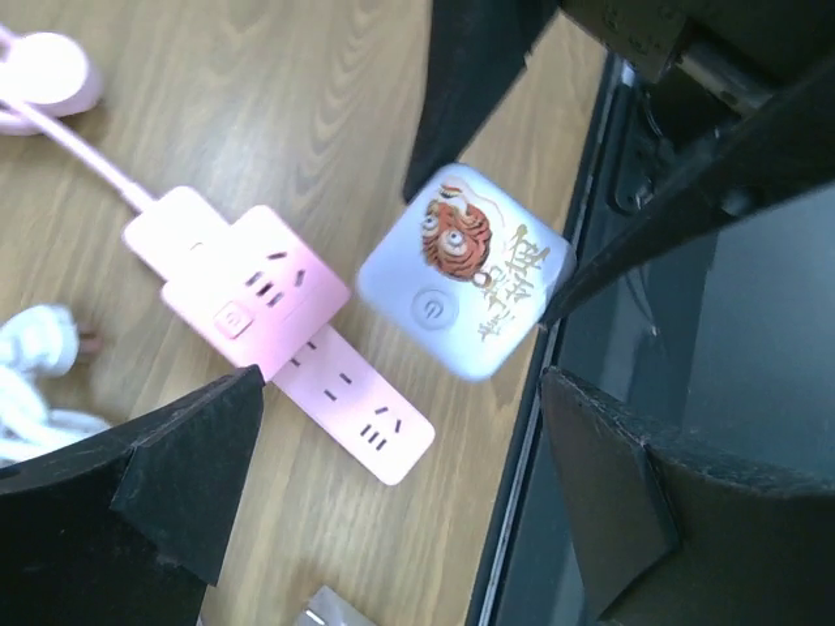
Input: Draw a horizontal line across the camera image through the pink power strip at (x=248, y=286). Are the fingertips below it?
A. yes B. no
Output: A.
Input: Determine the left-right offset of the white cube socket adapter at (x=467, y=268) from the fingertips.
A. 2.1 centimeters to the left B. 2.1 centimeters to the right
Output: B.
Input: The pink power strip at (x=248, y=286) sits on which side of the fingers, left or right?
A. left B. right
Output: A.
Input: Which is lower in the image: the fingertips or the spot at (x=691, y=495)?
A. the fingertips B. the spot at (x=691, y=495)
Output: B.
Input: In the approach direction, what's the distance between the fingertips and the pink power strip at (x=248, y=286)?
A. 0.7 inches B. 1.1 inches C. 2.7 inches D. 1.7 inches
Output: C.
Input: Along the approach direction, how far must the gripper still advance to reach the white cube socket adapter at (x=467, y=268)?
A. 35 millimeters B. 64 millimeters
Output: A.
